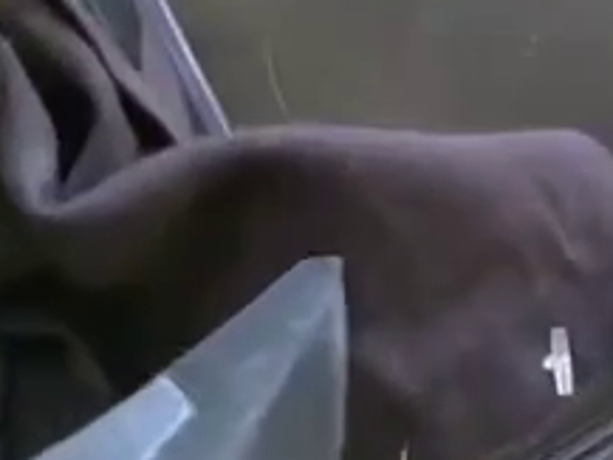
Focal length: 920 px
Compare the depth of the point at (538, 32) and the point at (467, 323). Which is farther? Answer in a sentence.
Out of the point at (538, 32) and the point at (467, 323), the one further from the camera is the point at (538, 32).
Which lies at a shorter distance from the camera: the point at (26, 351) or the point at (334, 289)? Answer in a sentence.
Of the point at (26, 351) and the point at (334, 289), nearest the camera position is the point at (334, 289).
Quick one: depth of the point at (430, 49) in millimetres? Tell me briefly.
The depth of the point at (430, 49) is 209 mm.
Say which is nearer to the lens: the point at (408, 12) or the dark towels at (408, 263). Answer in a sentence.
Looking at the point at (408, 12) and the dark towels at (408, 263), what sits nearer the lens is the dark towels at (408, 263).
